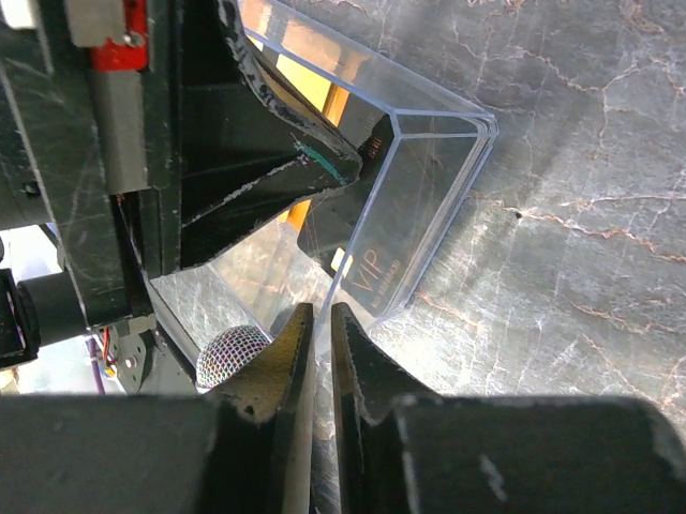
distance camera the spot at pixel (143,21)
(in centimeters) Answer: Roughly 6.7 cm from the viewpoint.
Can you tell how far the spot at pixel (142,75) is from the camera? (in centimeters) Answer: It's 7.4 cm away.
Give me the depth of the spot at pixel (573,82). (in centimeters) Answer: 14.2 cm, roughly.
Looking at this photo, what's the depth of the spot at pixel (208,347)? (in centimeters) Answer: About 24.4 cm from the camera.
